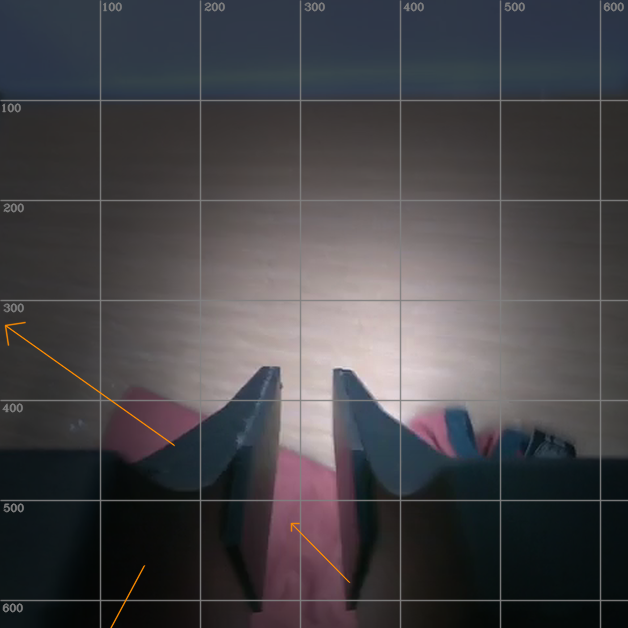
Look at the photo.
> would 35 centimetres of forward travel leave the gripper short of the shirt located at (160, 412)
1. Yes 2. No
2
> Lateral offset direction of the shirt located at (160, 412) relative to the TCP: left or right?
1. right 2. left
2
